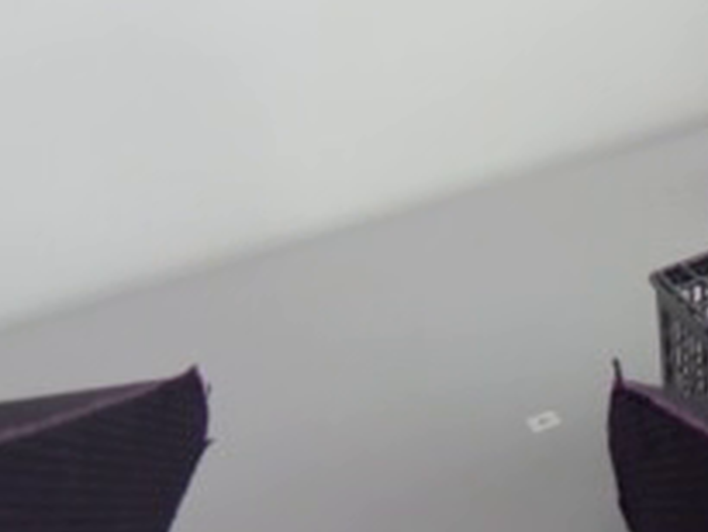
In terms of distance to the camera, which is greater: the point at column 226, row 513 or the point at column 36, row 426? The point at column 226, row 513
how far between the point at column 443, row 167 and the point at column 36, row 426 Roughly 0.76 metres
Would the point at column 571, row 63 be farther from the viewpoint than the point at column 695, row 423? Yes
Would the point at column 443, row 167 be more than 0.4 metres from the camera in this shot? Yes
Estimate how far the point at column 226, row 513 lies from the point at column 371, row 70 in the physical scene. Roughly 0.46 metres
